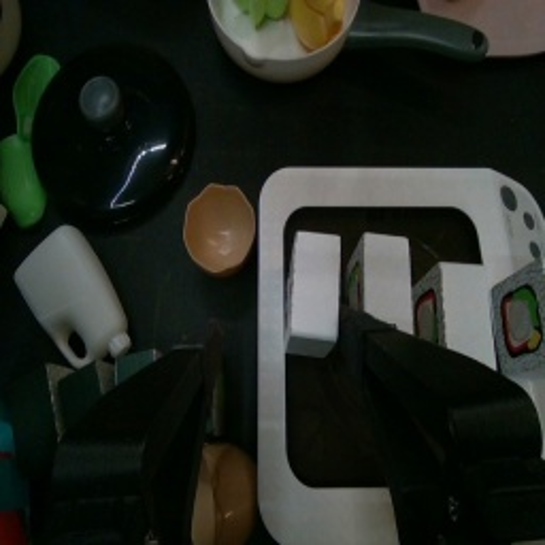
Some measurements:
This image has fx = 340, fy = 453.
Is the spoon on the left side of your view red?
No, the spoon on the left is bright green.
dist the spot at (473, 290) to the white tray at pixel (284, 405) (inches)?
about 3.8 in
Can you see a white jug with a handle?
Yes, there is a white jug with a handle lying on the dark surface.
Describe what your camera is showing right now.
My dark gripper jaws reach over a dark surface with a white-framed tray, several white blocks that look like toy sushi, a black lid, a jug, eggshell-like cups and a pan holding colourful pieces.
